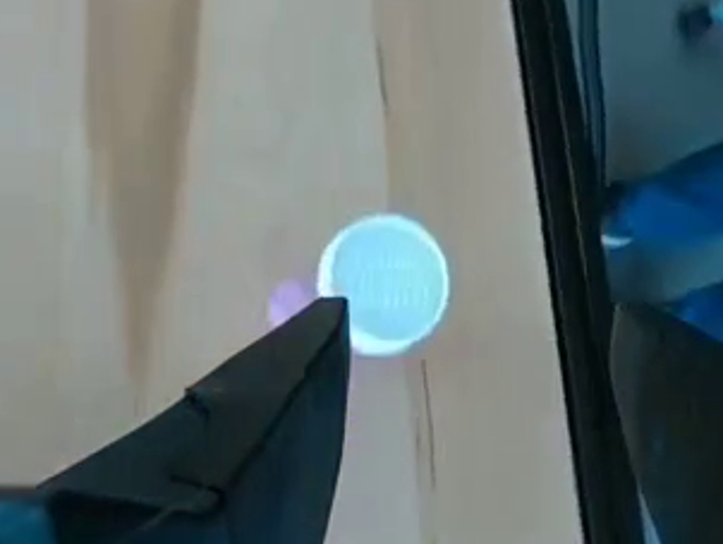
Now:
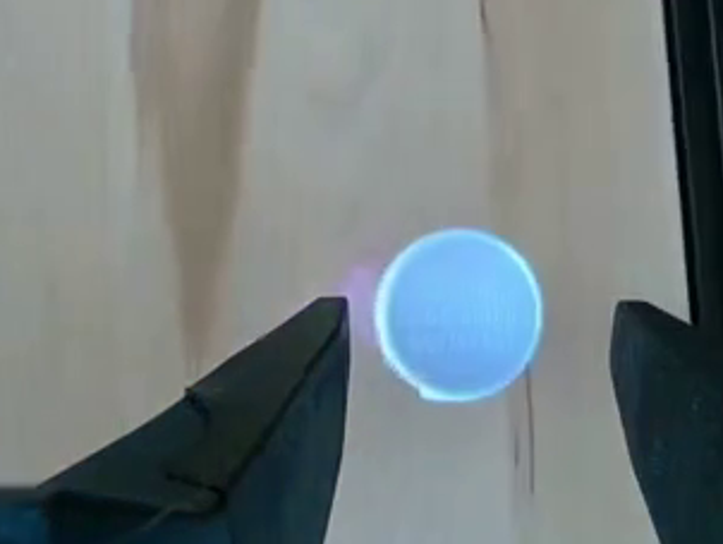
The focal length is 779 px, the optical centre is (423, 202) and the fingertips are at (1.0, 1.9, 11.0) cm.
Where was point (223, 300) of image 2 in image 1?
[164, 316]
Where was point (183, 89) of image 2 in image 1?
[131, 135]
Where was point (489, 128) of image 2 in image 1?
[389, 171]
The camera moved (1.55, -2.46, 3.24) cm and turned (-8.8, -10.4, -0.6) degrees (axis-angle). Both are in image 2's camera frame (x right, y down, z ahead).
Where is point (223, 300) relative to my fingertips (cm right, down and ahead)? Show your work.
Same point in image 1: (164, 316)
Lens distortion: small
Corrected for the turn = (164, 316) rotated by (8.8, 10.4, 0.6) degrees = (315, 191)
Parallax in y = 191 - 300 = -109 px
Pixels from centre = 191 - 202 = -11 px
Depth = (focal length * move down - pixels from centre * move ahead) / parallax = (779 * (-2.46) - (-11) * 3.24) / (-109) = (-1916.34 - (-35.64)) / (-109) = -1880.7 / (-109) = 17.3 cm
Right of the camera = (x - centre x) * depth / focal length = (223 - 423) * 17.3 / 779 = -4.4 cm
Down from the camera = (y - centre y) * depth / focal length = (300 - 202) * 17.3 / 779 = 2.2 cm
From the fingertips = (right, down, depth) - fingertips = (-4.4, 2.2, 17.3) - (1.0, 1.9, 11.0) = (-5.4, 0.3, 6.3) cm
Between the fingers? no
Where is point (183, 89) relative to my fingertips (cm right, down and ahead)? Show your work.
Same point in image 1: (131, 135)
Lens distortion: small
Corrected for the turn = (131, 135) rotated by (8.8, 10.4, 0.6) degrees = (280, 16)
Parallax in x = 280 - 183 = 97 px
Pixels from centre = 280 - 423 = -143 px
Depth = (focal length * move right - pixels from centre * move ahead) / parallax = (779 * 1.55 - (-143) * 3.24) / 97 = (1207.45 - (-463.32)) / 97 = 1670.77 / 97 = 17.2 cm
Right of the camera = (x - centre x) * depth / focal length = (183 - 423) * 17.2 / 779 = -5.3 cm
Down from the camera = (y - centre y) * depth / focal length = (89 - 202) * 17.2 / 779 = -2.5 cm
From the fingertips = (right, down, depth) - fingertips = (-5.3, -2.5, 17.2) - (1.0, 1.9, 11.0) = (-6.3, -4.4, 6.2) cm
Between the fingers? no
